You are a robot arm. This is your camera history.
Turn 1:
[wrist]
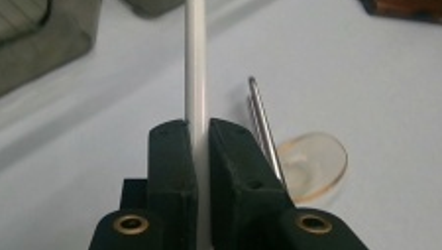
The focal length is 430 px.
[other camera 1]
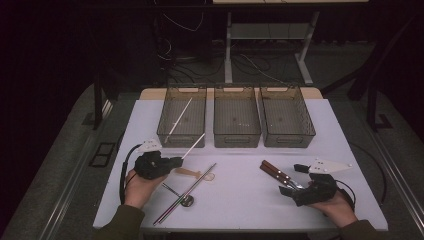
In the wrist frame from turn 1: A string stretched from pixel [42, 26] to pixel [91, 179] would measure 6.7 cm.
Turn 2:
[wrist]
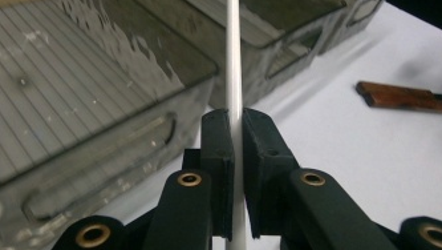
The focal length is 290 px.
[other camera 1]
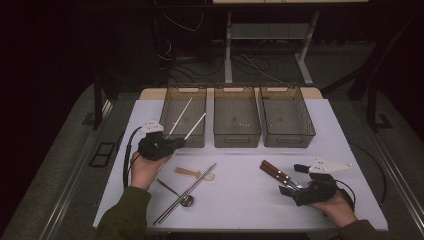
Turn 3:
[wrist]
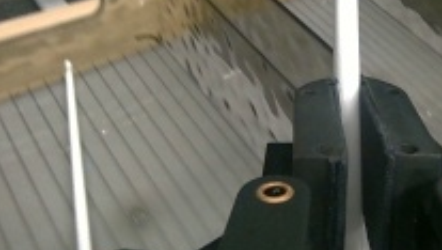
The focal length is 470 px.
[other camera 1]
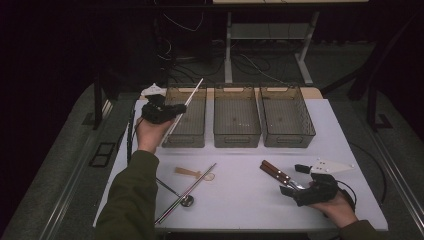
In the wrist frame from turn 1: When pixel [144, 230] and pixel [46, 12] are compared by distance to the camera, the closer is pixel [144, 230].
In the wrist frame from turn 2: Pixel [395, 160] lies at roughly 27.4 cm from the camera.
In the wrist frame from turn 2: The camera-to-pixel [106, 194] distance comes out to 17.0 cm.
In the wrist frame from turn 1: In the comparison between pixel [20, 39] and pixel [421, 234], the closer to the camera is pixel [20, 39].
